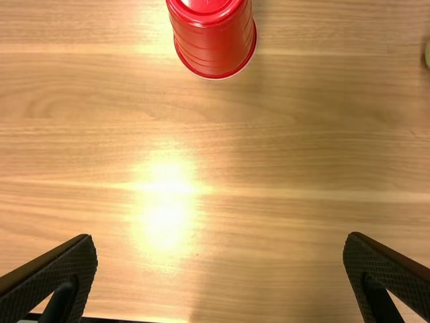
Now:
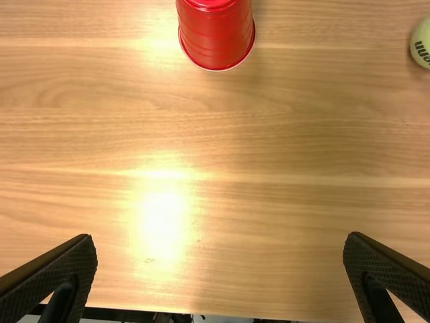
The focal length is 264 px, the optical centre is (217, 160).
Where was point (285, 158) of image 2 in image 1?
[287, 172]
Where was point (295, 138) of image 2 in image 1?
[297, 151]
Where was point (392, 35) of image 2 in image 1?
[406, 39]
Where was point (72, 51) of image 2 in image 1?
[62, 58]
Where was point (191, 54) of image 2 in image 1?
[188, 62]
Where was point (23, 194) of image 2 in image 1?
[19, 207]
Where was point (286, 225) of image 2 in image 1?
[287, 239]
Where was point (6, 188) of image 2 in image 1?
[1, 200]
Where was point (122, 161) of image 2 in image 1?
[118, 174]
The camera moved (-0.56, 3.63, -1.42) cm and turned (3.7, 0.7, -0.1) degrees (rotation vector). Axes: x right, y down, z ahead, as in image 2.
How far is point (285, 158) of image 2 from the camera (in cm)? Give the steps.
In image 1: (287, 172)
Lens distortion: small
Without the rotation = (287, 172) rotated by (-3.7, -0.7, 0.1) degrees = (284, 189)
Shift in y = 189 - 158 = 31 px
Pixels from centre = 189 - 160 = 29 px
Depth = (focal length * move down - pixels from centre * move ahead) / shift = (264 * 3.63 - 29 * (-1.42)) / 31 = (958.32 - (-41.18)) / 31 = 999.5 / 31 = 32.2 cm
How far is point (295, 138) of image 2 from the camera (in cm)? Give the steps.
In image 1: (297, 151)
Lens distortion: small
Without the rotation = (297, 151) rotated by (-3.7, -0.7, 0.1) degrees = (293, 168)
Shift in y = 168 - 138 = 30 px
Pixels from centre = 168 - 160 = 8 px
Depth = (focal length * move down - pixels from centre * move ahead) / shift = (264 * 3.63 - 8 * (-1.42)) / 30 = (958.32 - (-11.36)) / 30 = 969.68 / 30 = 32.3 cm
